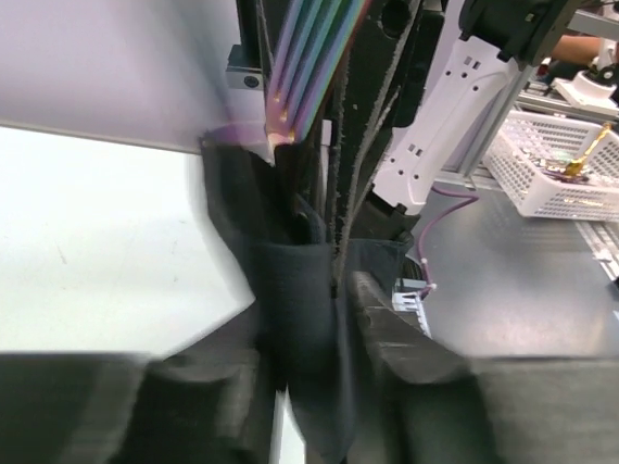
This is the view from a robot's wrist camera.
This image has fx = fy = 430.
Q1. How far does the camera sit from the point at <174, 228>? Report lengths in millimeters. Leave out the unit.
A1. 609

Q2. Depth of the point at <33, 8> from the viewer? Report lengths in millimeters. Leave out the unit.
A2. 635

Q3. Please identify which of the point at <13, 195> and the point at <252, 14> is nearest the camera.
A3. point at <252, 14>

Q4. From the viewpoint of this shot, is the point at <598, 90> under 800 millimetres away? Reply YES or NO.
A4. NO

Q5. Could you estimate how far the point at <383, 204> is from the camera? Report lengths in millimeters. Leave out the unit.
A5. 488

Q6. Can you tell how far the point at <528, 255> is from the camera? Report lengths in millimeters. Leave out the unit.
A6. 716

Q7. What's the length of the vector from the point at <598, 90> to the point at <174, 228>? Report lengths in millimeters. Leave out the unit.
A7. 1347

